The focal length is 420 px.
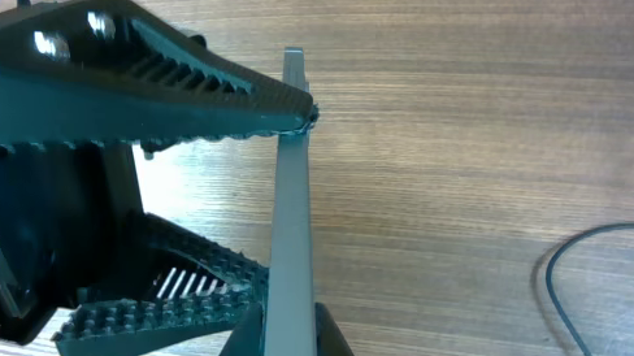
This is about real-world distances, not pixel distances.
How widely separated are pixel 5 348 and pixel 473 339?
0.418 meters

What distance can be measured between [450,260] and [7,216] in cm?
33.1

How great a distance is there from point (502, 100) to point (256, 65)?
0.238m

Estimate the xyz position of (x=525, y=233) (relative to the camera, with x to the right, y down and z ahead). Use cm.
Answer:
(17.6, 4.7, 37.0)

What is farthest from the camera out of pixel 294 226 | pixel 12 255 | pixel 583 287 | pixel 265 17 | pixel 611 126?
pixel 265 17

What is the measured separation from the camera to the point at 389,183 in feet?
1.272

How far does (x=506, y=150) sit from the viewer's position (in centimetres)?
38.8

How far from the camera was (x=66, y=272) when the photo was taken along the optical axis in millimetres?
139

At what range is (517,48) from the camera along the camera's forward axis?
1.350 feet

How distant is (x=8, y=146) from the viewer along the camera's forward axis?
0.093 meters

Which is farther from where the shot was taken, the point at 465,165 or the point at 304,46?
the point at 304,46

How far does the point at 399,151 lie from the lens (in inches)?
15.53

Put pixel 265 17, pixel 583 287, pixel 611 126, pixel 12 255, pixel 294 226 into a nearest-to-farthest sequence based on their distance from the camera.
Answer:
pixel 294 226
pixel 12 255
pixel 583 287
pixel 611 126
pixel 265 17

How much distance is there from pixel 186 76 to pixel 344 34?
0.333 metres

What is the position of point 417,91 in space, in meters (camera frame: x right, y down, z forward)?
(0.095, -0.083, 0.408)

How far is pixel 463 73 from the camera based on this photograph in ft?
1.342

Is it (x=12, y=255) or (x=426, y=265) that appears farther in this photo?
(x=426, y=265)

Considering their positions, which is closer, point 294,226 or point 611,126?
point 294,226

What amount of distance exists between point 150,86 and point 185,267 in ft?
0.291

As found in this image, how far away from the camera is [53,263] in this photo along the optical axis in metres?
0.130

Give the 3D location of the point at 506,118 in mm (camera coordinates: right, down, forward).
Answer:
(172, -54, 395)

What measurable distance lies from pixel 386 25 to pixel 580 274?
283 millimetres

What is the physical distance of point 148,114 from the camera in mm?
97
